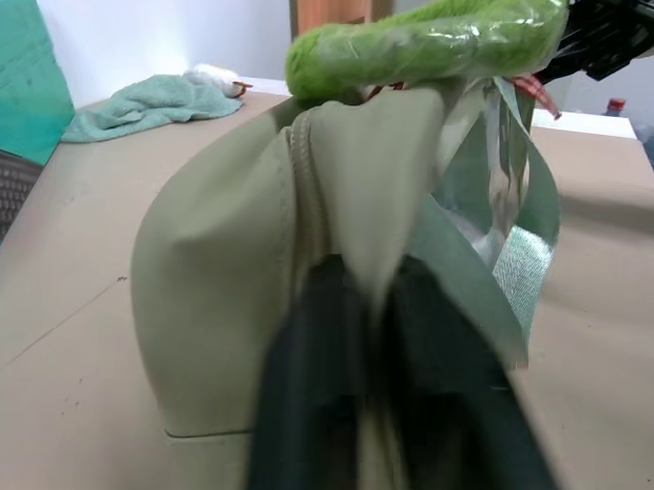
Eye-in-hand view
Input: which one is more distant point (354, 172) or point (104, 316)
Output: point (104, 316)
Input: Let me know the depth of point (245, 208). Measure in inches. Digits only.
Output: 3.8
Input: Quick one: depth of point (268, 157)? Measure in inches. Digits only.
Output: 4.0
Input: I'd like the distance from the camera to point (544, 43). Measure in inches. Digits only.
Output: 4.2
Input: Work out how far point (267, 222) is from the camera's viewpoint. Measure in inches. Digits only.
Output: 3.8
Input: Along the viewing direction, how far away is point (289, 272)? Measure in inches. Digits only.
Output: 3.9
